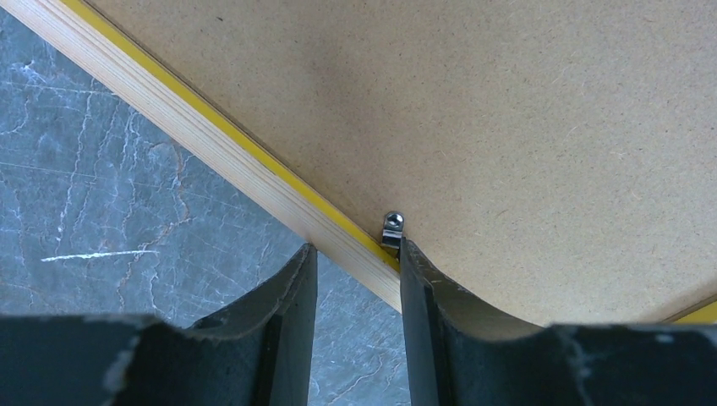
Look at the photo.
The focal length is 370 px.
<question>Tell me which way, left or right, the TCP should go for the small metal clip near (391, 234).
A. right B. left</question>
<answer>A</answer>
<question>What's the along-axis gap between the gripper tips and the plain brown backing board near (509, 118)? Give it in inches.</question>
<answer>1.0 in.</answer>
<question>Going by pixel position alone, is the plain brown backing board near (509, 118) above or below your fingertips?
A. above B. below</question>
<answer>A</answer>
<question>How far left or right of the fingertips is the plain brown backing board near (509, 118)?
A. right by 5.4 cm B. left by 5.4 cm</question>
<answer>A</answer>
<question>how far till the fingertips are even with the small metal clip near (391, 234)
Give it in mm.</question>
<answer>7 mm.</answer>
